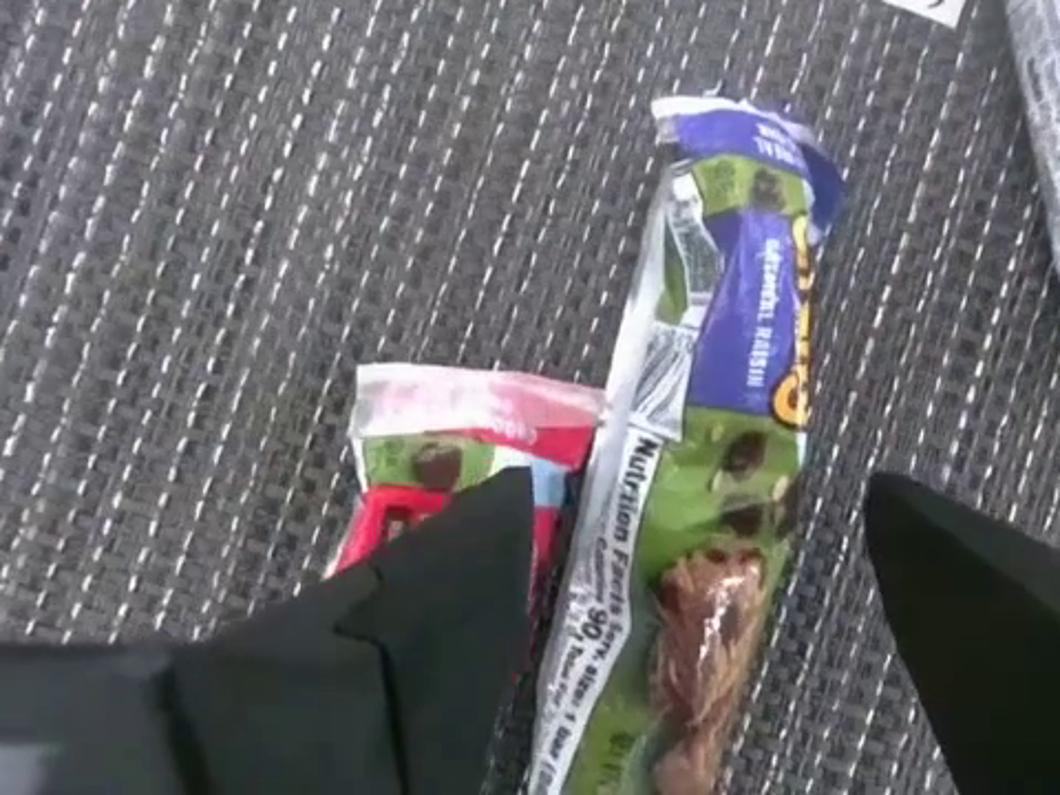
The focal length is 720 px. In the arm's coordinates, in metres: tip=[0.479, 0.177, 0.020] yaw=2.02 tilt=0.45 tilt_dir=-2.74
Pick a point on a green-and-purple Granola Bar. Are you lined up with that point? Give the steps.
Green-and-purple Granola Bar: pixel (707, 550)
Spot straight below the gripper: (708, 517)
Error right in the image ≈ -0.001 m
Error up in the image ≈ -0.005 m
Image right, in the arm's axes = (cos(yaw), sin(yaw)) = (cos(2.02), sin(2.02)) = (-0.434, 0.901)
Image up, in the arm's axes = (-sin(yaw), cos(yaw)) = (-0.901, -0.434)
Move = error right · image right + error up · image up = -0.001 · (-0.434, 0.901) + (-0.005) · (-0.901, -0.434) = (0.005, 0.001) m
New position = tip + move = (0.479, 0.177) + (0.005, 0.001) = (0.484, 0.178) m
Distance to move = √(0.005² + 0.001²) = 0.005 m
Lined up (within 0.02 m)? 0.005 < 0.02, so yes
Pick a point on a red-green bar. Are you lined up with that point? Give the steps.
Red-green bar: pixel (442, 438)
Spot straight below the gripper: (708, 517)
Error right in the image ≈ -0.040 m
Error up in the image ≈ 0.011 m
Image right, in the arm's axes = (cos(yaw), sin(yaw)) = (cos(2.02), sin(2.02)) = (-0.434, 0.901)
Image up, in the arm's axes = (-sin(yaw), cos(yaw)) = (-0.901, -0.434)
Move = error right · image right + error up · image up = -0.040 · (-0.434, 0.901) + 0.011 · (-0.901, -0.434) = (0.007, -0.041) m
New position = tip + move = (0.479, 0.177) + (0.007, -0.041) = (0.486, 0.136) m
Distance to move = √(0.007² + (-0.041)²) = 0.042 m
Lined up (within 0.02 m)? 0.042 ≥ 0.02, so no
